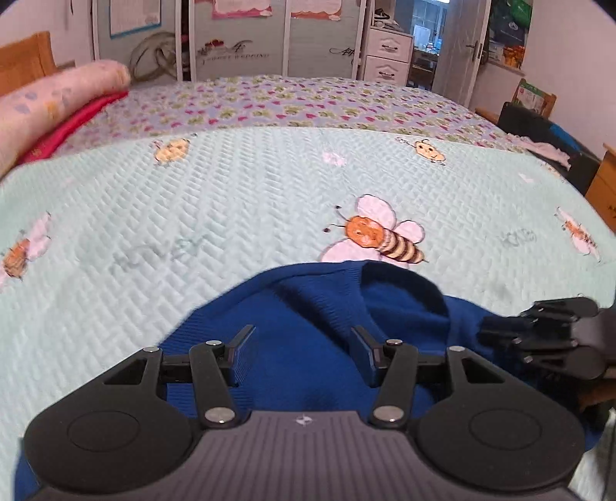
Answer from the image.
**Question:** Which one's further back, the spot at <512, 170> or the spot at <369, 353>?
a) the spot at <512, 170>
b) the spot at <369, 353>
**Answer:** a) the spot at <512, 170>

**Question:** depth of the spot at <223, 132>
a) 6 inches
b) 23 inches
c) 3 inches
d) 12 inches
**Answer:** b) 23 inches

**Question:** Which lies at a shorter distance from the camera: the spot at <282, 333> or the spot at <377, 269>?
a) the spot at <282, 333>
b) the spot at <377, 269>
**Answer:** a) the spot at <282, 333>

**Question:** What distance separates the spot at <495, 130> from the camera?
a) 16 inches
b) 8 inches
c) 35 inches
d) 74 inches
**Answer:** c) 35 inches

